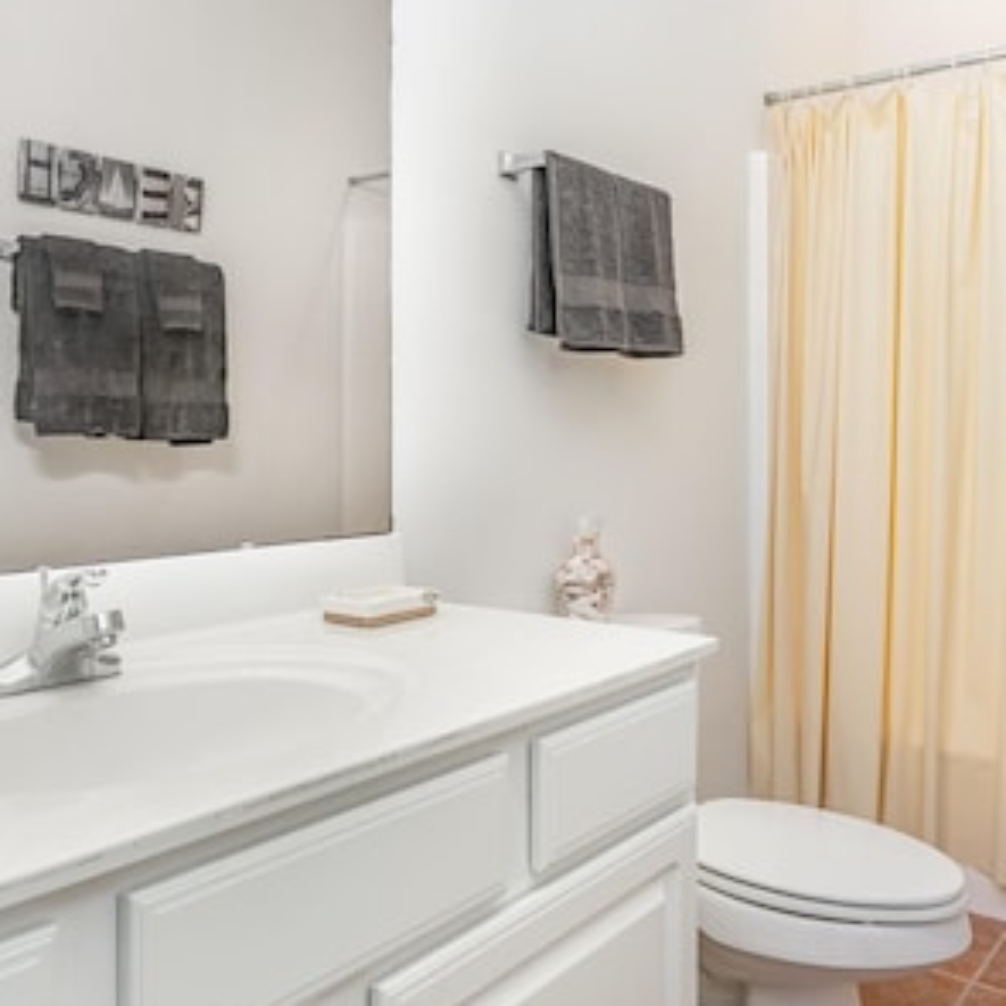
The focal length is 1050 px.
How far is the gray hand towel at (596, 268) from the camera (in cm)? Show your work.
Endpoints: (583, 161), (583, 353)
Real size ≈ 33.4 cm
Size in the image = 353 - 161 = 192 px
Depth = focal length · real size / size in the image = 1050 · 33.4 / 192 = 182.7 cm
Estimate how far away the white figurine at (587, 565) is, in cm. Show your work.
Endpoints: (585, 522), (585, 619)
Real size ≈ 17.0 cm
Size in the image = 619 - 522 = 97 px
Depth = focal length · real size / size in the image = 1050 · 17.0 / 97 = 184.0 cm
